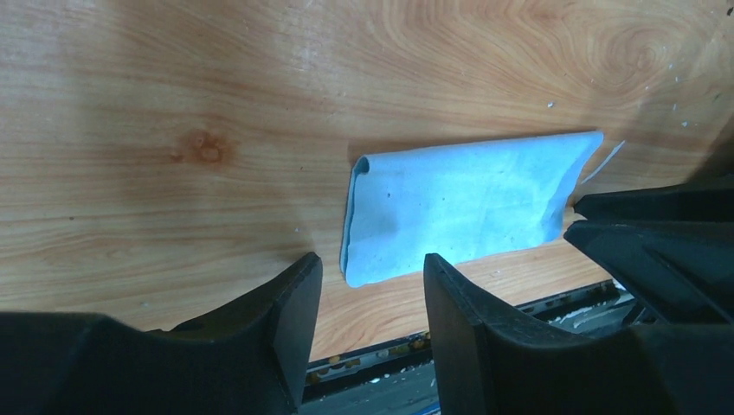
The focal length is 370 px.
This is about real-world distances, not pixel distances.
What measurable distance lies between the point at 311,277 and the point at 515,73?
0.11 meters

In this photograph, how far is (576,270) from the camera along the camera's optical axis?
0.912ft

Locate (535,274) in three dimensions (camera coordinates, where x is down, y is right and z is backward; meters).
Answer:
(0.042, 0.109, -0.250)

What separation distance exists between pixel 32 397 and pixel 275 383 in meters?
0.06

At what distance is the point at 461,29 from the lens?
126 mm

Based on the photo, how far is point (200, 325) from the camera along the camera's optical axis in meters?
0.07

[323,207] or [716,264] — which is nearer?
[323,207]

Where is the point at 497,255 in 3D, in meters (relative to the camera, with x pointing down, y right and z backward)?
(0.025, 0.070, -0.213)

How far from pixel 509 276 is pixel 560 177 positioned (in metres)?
0.07

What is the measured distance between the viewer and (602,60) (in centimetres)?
16.6

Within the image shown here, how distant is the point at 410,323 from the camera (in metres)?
0.21

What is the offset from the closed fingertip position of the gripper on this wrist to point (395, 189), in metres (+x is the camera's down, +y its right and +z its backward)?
(-0.027, 0.009, -0.001)

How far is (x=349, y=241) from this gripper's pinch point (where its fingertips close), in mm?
12

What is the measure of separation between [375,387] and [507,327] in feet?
0.60

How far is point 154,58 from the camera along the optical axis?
91 millimetres

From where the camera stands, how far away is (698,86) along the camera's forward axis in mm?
215

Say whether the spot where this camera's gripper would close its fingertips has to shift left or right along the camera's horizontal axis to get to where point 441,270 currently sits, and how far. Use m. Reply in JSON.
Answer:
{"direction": "right", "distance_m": 0.023}

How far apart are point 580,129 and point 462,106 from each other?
0.08 meters

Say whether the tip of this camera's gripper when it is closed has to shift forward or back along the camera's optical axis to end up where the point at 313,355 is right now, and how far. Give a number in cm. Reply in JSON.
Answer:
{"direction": "forward", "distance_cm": 3.8}

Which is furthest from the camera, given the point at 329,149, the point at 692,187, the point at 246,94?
the point at 692,187

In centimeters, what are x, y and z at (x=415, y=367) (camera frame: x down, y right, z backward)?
(10.2, 2.8, -24.4)

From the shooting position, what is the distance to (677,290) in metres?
0.18

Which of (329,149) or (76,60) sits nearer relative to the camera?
(76,60)

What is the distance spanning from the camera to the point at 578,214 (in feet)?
0.76

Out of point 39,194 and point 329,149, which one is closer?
point 39,194

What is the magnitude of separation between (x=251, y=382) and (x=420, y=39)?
109 mm

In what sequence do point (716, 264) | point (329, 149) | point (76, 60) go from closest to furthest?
point (76, 60) → point (329, 149) → point (716, 264)
